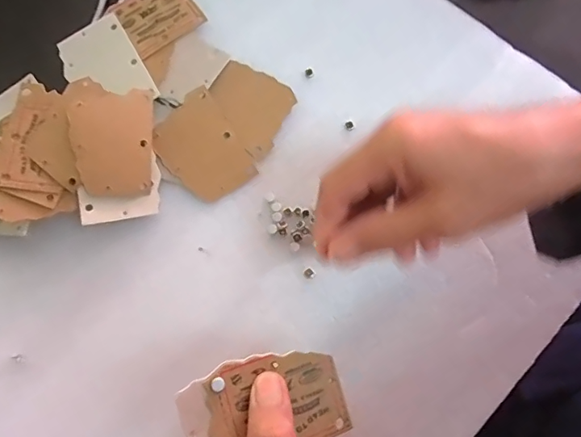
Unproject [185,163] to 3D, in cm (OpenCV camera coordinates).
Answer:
(-7.6, -3.9, 33.8)

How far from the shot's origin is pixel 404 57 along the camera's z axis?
343mm

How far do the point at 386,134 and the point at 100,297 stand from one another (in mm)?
224

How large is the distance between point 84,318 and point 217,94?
0.186 m

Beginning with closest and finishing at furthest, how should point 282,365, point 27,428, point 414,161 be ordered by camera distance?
point 414,161
point 282,365
point 27,428

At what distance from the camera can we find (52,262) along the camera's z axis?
32.9cm

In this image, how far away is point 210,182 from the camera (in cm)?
33.5

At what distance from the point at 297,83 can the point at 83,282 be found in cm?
20.9

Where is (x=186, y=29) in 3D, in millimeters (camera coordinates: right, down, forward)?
(-80, -146, 364)

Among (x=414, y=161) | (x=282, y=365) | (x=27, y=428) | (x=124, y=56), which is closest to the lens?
(x=414, y=161)

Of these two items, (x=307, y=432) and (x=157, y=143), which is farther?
(x=157, y=143)

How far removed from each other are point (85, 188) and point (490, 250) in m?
0.276

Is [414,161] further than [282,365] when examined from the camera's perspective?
No

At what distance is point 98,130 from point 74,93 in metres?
0.032

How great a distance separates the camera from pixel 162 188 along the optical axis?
0.339 m

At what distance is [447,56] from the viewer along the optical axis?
0.343m

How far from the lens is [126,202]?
0.328 m

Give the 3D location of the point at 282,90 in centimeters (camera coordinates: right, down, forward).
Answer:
(-0.6, -9.5, 35.1)

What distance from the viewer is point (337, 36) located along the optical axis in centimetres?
35.3

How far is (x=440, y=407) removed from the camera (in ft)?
0.980

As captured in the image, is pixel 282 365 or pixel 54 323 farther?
pixel 54 323

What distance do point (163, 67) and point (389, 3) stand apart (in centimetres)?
17.7

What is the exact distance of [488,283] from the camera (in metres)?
0.308
